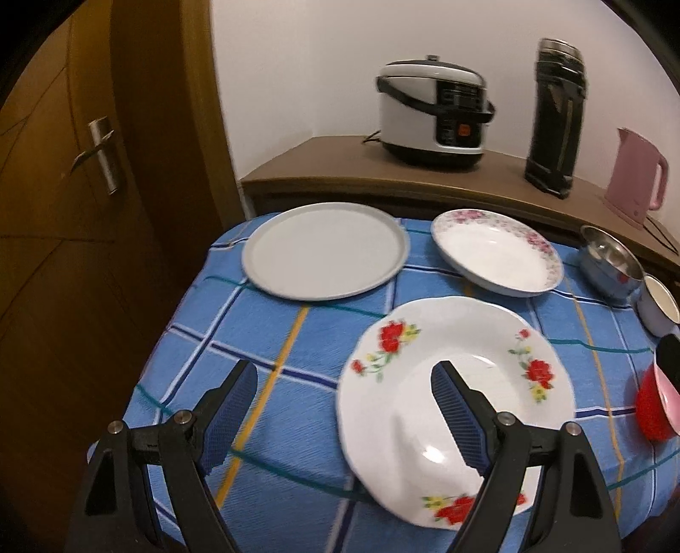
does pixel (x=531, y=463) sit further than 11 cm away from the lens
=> no
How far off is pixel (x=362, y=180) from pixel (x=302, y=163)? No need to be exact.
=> approximately 16 cm
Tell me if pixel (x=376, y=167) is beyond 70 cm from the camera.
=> no
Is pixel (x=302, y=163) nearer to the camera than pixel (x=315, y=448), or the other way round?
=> pixel (x=315, y=448)
